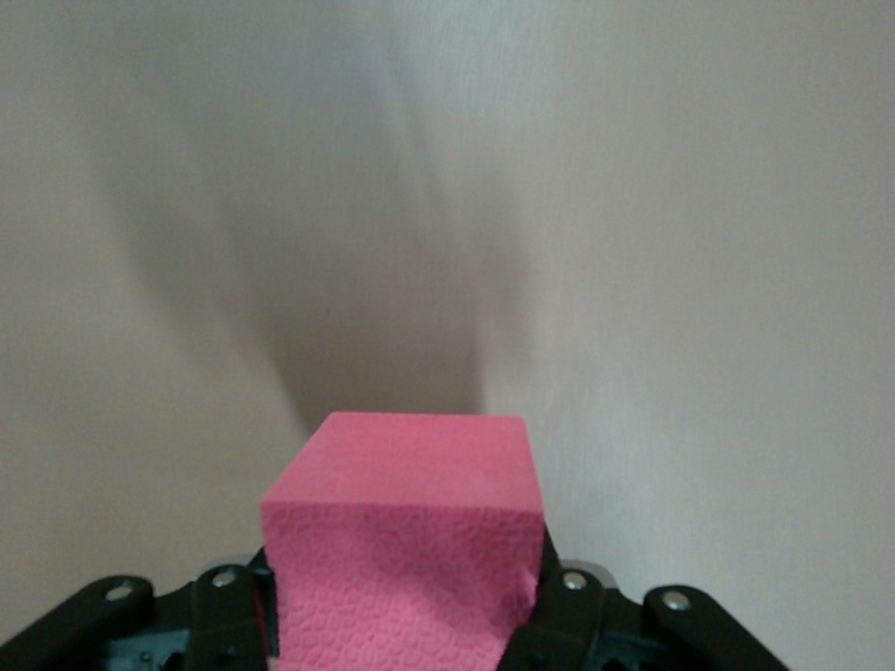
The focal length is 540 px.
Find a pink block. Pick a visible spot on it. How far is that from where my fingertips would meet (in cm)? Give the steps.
Where the fingertips would meet: pixel (417, 546), depth ≈ 16.4 cm
Pink block: pixel (402, 520), depth ≈ 11.1 cm
Forward = object depth − fingertip depth = 11.1 − 16.4 = -5.3 cm
Right of the fingertips ≈ 0.0 cm
Down from the fingertips ≈ -2.5 cm
Distance = √(forward² + right² + down²) = √((-5.3)² + 0.0² + (-2.5)²) = 5.9 cm
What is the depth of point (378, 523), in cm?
11.2
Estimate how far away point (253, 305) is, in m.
0.202
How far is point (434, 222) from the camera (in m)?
0.193
